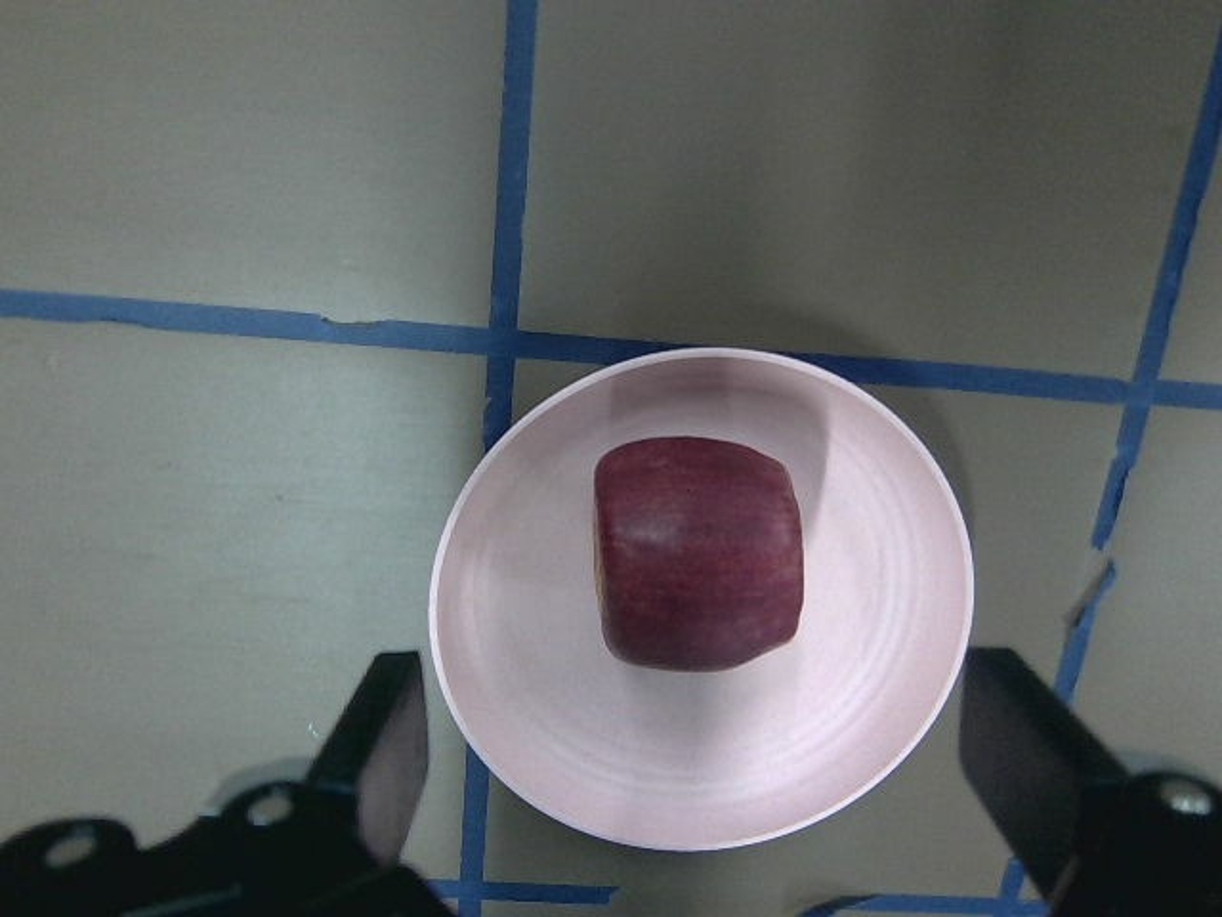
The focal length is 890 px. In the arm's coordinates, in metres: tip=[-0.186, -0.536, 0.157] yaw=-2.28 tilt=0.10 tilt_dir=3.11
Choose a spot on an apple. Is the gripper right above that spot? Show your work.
Apple: at (697, 520)
Spot straight below the gripper: (647, 473)
Offset right in the image ≈ 0.013 m
Offset up in the image ≈ -0.011 m
Image right, in the arm's axes = (cos(yaw), sin(yaw)) = (cos(-2.28), sin(-2.28)) = (-0.651, -0.759)
Image up, in the arm's axes = (-sin(yaw), cos(yaw)) = (0.759, -0.651)
Move = offset right × image right + offset up × image up = 0.013 × (-0.651, -0.759) + (-0.011) × (0.759, -0.651) = (-0.017, -0.003) m
Goal = tip + move = (-0.186, -0.536) + (-0.017, -0.003) = (-0.203, -0.539) m
Distance to move = √((-0.017)² + (-0.003)²) = 0.017 m
Lined up (within 0.02 m)? 0.017 < 0.02, so yes
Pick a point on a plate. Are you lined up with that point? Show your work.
Plate: at (652, 759)
Spot straight below the gripper: (647, 473)
Offset right in the image ≈ 0.004 m
Offset up in the image ≈ -0.139 m
Image right, in the arm's axes = (cos(yaw), sin(yaw)) = (cos(-2.28), sin(-2.28)) = (-0.651, -0.759)
Image up, in the arm's axes = (-sin(yaw), cos(yaw)) = (0.759, -0.651)
Move = offset right × image right + offset up × image up = 0.004 × (-0.651, -0.759) + (-0.139) × (0.759, -0.651) = (-0.108, 0.087) m
Goal = tip + move = (-0.186, -0.536) + (-0.108, 0.087) = (-0.294, -0.449) m
Distance to move = √((-0.108)² + 0.087²) = 0.139 m
Lined up (within 0.02 m)? 0.139 ≥ 0.02, so no
